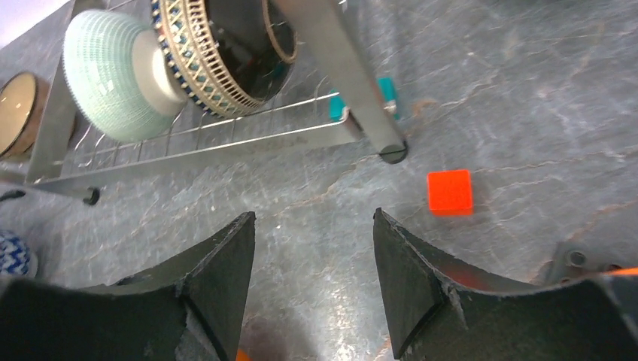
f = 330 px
The gap from the gripper tips to the orange block near (448, 183) is around 0.10 m.
The distance from the camera to the green patterned bowl near (129, 97) is 0.25 m.
From the hand's current position, the green patterned bowl near (129, 97) is to the left.
